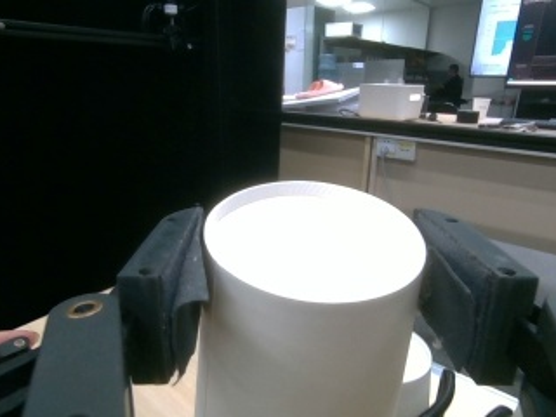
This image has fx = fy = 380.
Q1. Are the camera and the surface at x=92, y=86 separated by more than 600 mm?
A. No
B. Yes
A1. B.

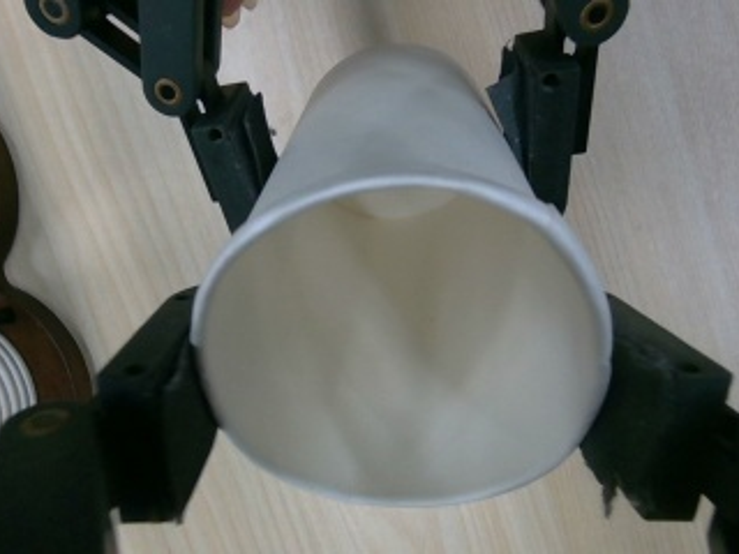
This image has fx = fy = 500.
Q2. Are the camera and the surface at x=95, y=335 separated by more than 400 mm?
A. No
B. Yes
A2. A.

